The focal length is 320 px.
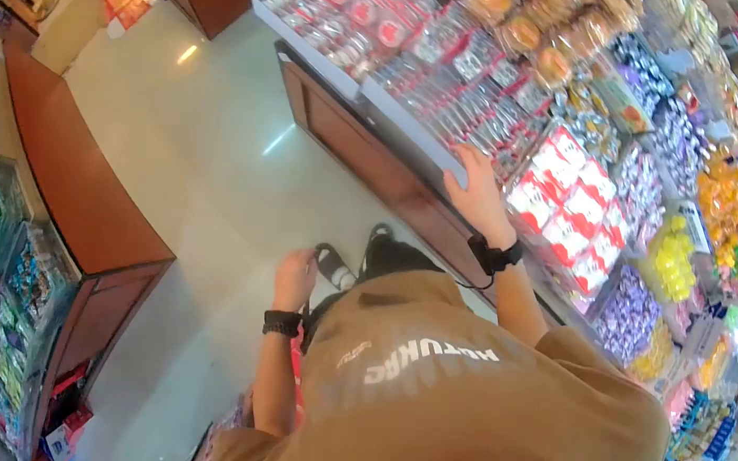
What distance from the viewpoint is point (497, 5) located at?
18.74 inches

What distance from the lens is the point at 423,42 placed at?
0.555 metres

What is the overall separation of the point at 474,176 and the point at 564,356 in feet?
0.949

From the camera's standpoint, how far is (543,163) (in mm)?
596

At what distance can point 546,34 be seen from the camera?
1.657 feet

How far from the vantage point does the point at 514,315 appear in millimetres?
452

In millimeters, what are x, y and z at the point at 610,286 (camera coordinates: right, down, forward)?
(723, 191, 771)

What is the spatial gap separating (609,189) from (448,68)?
0.481m

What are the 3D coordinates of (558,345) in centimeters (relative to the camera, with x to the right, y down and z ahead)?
(22.5, 14.7, 32.4)

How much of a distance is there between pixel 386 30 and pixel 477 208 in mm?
432

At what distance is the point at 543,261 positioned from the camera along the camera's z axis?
0.737m

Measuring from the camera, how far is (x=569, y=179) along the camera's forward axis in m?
0.601

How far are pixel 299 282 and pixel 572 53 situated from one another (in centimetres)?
71.6

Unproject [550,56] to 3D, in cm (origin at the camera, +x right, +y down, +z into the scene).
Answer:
(35.0, -33.2, 48.4)

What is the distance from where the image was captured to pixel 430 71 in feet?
1.919

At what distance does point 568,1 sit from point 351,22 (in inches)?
18.31

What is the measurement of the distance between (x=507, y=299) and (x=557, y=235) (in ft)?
0.802

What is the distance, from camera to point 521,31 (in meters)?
0.502
